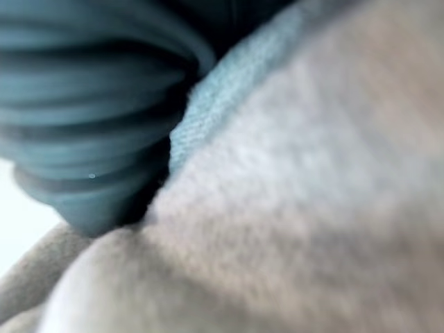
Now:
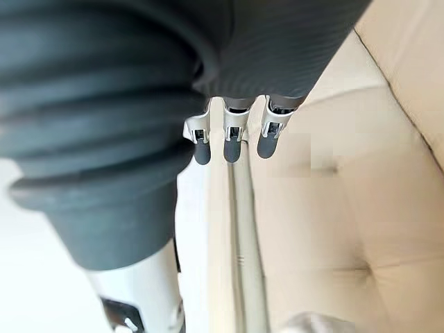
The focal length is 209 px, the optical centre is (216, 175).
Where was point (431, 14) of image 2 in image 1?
out of view
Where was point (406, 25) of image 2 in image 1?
out of view
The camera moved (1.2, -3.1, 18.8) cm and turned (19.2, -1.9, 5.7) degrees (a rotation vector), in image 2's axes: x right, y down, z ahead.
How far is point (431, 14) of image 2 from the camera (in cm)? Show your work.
In image 1: out of view, so can't triangulate
Depth: about 32.9 cm
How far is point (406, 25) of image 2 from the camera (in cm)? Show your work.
In image 1: out of view, so can't triangulate
Depth: about 39.0 cm
